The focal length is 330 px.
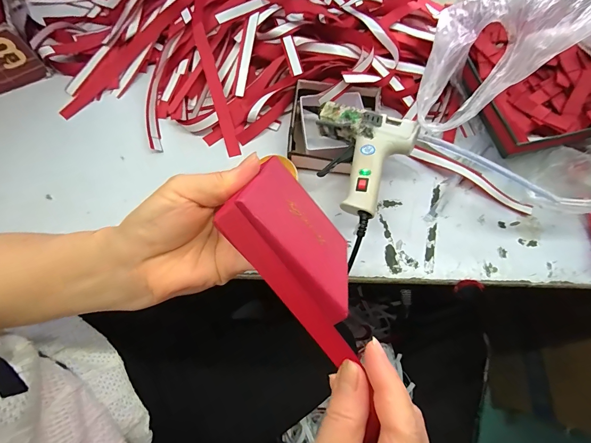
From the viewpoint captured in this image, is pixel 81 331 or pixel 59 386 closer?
pixel 59 386

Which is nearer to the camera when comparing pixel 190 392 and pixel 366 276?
pixel 366 276

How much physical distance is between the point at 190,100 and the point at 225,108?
0.05m

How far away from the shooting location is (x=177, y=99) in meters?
0.42

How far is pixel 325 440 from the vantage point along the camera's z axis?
0.515 ft

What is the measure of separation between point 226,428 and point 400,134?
41.7 cm

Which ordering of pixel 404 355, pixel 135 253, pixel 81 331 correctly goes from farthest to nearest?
pixel 404 355 → pixel 81 331 → pixel 135 253

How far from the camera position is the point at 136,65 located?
1.430 ft

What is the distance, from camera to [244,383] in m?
0.45

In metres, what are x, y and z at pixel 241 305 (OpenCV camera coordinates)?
(-0.079, 0.124, 0.482)

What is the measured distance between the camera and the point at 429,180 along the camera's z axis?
1.298ft

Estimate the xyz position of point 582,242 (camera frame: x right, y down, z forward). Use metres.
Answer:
(0.326, 0.024, 0.373)

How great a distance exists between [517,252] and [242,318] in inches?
14.27

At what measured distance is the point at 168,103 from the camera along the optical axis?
41.7 cm

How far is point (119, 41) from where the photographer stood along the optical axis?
435 millimetres

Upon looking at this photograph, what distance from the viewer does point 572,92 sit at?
1.231 ft

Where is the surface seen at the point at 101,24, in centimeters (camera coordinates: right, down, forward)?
(-27.7, -28.1, 46.8)

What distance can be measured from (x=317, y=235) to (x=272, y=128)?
240mm

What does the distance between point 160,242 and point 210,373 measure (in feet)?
1.10

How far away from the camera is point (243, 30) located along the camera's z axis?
1.355 feet

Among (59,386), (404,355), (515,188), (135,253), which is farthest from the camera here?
(404,355)

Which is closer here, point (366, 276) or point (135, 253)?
point (135, 253)

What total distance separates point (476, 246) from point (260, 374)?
1.068 ft
